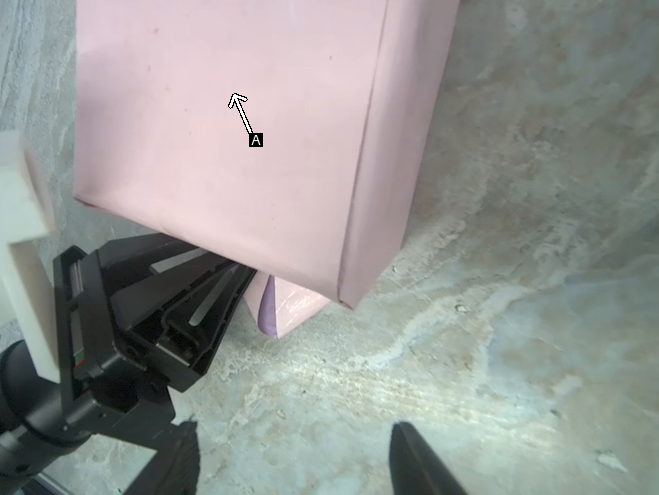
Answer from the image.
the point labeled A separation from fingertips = 0.107 meters.
